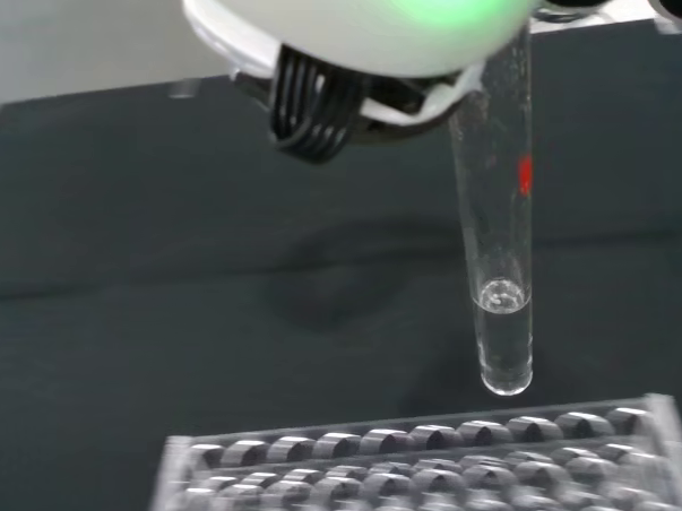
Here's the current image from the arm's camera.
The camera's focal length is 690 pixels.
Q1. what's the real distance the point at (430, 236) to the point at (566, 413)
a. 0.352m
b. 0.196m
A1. b.

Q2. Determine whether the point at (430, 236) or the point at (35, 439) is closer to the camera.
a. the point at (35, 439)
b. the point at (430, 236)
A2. a.

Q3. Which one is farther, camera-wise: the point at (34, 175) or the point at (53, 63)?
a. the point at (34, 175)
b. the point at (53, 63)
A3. b.

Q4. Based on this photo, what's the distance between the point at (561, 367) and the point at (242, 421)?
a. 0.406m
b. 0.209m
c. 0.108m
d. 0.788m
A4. b.

